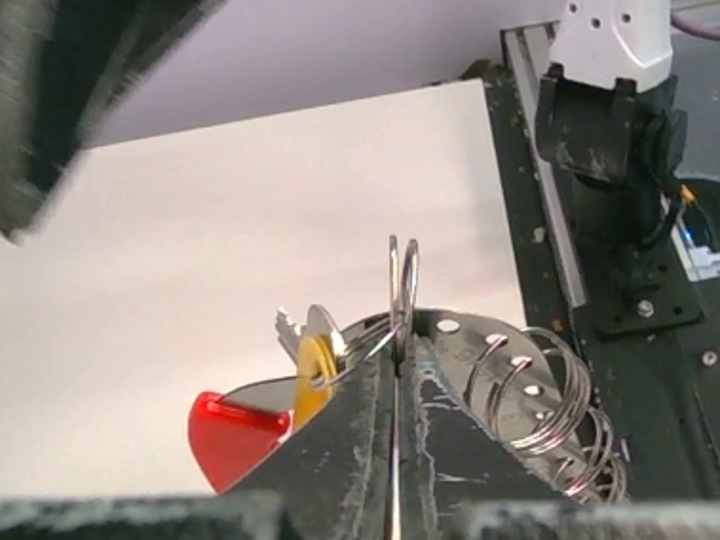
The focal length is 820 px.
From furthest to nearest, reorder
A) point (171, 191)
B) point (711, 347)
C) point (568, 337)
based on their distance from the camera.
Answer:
point (171, 191)
point (568, 337)
point (711, 347)

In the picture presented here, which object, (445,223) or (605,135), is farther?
(445,223)

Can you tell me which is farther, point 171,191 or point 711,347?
point 171,191

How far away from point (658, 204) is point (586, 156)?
0.273 feet

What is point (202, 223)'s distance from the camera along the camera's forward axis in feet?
2.39

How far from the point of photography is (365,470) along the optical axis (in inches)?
3.40

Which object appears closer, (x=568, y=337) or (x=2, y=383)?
(x=568, y=337)

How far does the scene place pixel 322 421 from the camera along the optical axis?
10.2 centimetres

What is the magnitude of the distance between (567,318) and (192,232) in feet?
1.10

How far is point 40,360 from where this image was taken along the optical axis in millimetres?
655

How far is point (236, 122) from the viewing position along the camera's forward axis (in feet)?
2.96

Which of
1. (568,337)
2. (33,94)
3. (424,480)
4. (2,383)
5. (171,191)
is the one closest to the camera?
(424,480)

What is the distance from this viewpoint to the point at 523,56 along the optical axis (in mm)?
794

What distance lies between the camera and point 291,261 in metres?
0.67

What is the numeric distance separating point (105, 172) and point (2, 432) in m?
0.30

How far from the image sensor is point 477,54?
2.776 feet

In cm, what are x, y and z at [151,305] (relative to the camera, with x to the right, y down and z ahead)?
(-16.7, 2.8, 67.0)

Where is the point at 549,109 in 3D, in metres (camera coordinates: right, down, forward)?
(0.121, -0.101, 0.508)

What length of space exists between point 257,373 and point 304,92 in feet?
1.28

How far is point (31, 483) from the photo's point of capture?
0.57m

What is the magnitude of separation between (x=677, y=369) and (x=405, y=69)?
18.51 inches

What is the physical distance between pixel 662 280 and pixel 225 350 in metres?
0.32

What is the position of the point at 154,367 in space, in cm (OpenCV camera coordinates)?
(-15.2, 7.3, 62.0)
